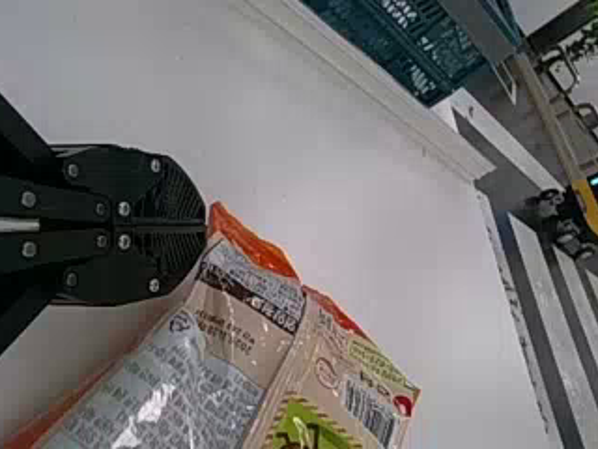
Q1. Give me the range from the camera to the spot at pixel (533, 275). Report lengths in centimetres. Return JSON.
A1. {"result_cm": 294.3}

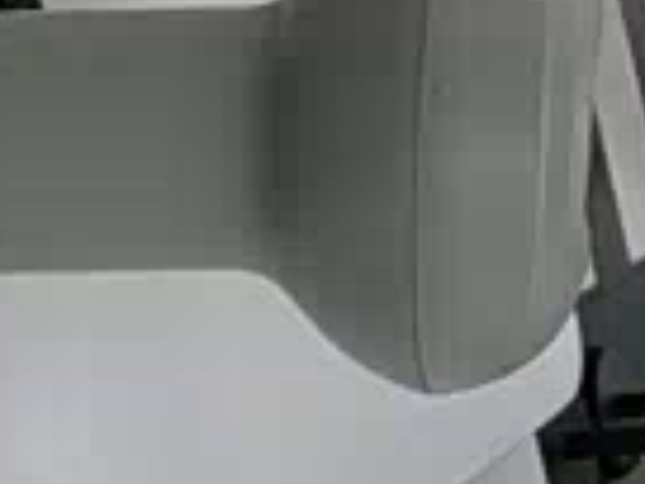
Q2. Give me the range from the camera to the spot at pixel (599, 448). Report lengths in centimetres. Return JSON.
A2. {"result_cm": 231.9}

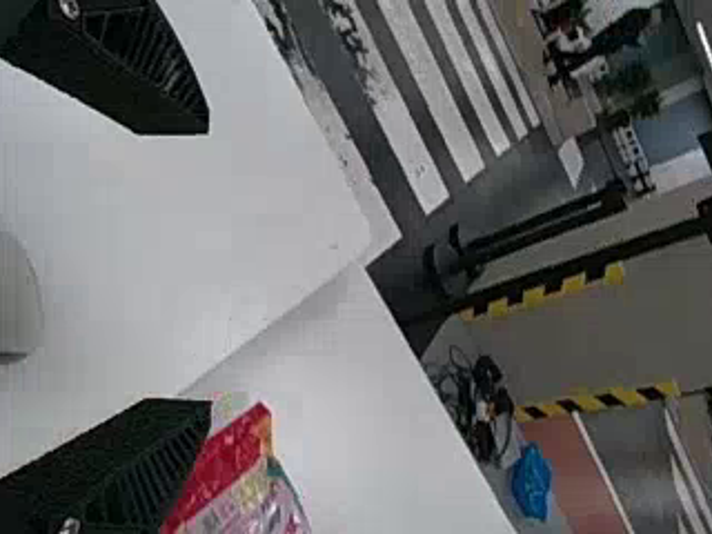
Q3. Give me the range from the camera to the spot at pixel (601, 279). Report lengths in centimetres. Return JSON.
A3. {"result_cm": 204.1}

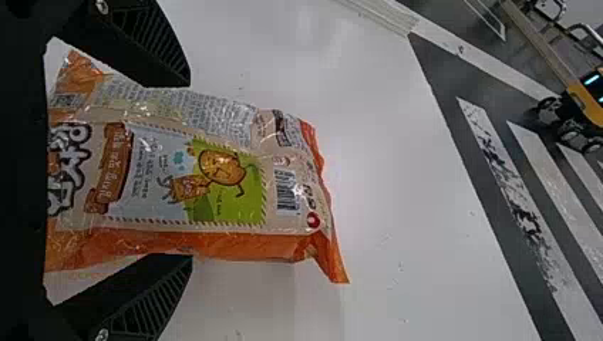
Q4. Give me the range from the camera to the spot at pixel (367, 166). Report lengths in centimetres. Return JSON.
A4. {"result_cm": 39.4}

